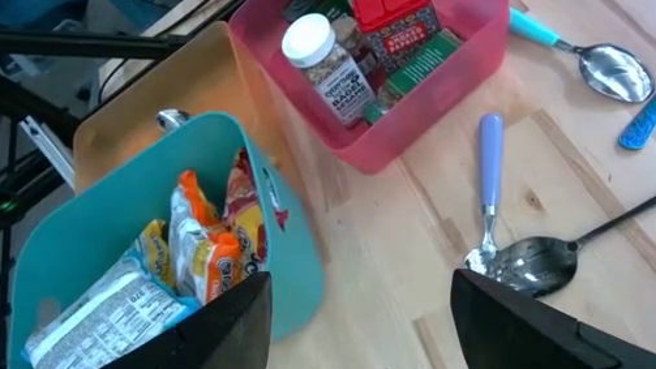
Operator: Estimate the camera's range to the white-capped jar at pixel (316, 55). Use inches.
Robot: Approx. 13.4 inches.
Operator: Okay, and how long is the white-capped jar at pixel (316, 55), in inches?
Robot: Approx. 4.2 inches.
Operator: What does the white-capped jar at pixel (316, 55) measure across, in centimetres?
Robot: Approx. 4.1 centimetres.
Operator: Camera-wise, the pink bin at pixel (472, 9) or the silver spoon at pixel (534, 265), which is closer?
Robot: The silver spoon.
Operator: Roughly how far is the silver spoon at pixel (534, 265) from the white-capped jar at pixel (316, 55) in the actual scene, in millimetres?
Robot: Approx. 229 millimetres.
